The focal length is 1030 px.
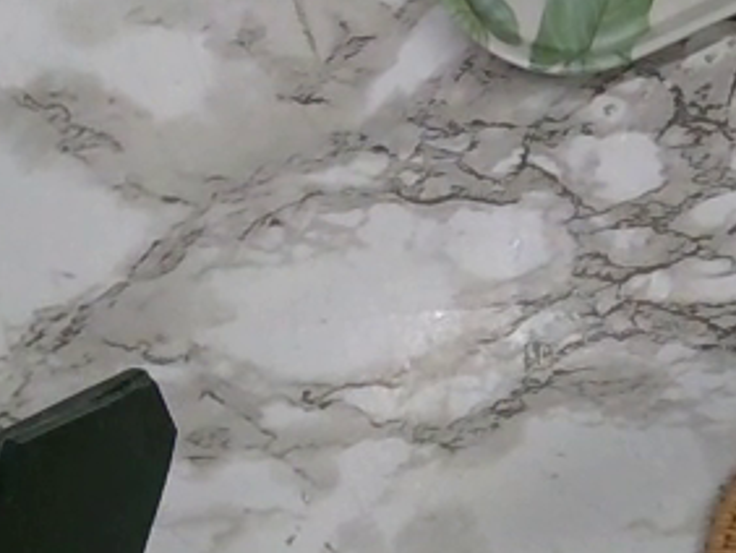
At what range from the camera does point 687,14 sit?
29.5 cm

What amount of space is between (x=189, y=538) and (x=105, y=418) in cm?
21.0

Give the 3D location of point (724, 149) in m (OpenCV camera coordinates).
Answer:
(0.106, -0.038, 0.294)

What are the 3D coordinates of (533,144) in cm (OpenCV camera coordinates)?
(5.1, -4.0, 30.9)

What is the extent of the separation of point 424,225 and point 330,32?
0.069m

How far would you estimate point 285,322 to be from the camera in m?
0.327

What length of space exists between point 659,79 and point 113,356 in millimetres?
193

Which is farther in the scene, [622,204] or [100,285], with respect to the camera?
[100,285]

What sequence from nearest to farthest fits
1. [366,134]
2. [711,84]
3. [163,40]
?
[711,84], [366,134], [163,40]

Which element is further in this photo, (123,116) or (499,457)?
(123,116)

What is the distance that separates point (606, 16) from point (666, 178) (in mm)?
52

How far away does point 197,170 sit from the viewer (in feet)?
1.109

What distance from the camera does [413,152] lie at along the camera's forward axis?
31.9 centimetres

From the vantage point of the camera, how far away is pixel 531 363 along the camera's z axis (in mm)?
305

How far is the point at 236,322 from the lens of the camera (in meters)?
0.331

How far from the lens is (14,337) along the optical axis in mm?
351

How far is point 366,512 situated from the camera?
0.316 metres

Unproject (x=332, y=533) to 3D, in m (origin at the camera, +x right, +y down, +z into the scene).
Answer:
(-0.010, 0.078, 0.318)

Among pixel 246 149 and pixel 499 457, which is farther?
pixel 246 149

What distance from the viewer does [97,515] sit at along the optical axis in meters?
0.129

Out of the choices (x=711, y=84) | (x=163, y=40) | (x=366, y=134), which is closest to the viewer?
(x=711, y=84)

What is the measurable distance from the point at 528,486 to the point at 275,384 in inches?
3.33

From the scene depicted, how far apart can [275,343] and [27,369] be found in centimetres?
8.4
